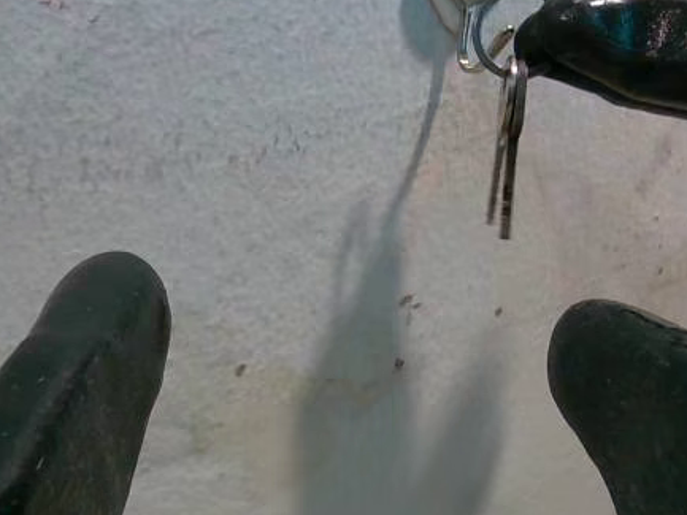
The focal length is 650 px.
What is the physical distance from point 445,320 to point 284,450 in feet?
0.27

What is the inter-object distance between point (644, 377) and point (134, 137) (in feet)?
0.45

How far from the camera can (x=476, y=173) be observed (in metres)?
0.24

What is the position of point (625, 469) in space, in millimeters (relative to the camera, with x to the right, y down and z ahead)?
(37, 28, 84)

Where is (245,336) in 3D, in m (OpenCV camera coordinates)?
(-0.033, 0.026, 0.207)

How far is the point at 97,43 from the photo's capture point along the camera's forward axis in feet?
0.52

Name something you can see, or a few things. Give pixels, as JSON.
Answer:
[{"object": "keys", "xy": [506, 160]}]

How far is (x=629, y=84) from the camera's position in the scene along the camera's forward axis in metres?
0.16

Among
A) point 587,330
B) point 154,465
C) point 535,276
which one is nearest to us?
point 587,330

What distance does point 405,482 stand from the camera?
0.898 ft

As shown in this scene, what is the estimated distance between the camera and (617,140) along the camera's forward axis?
0.929 ft

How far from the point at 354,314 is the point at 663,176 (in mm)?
178

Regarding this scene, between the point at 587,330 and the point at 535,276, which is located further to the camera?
the point at 535,276

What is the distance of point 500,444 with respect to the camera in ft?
0.99

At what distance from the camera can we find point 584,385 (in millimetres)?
96

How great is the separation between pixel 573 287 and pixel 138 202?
20.5cm

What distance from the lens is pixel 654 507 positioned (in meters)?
0.08

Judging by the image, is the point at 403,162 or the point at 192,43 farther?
the point at 403,162
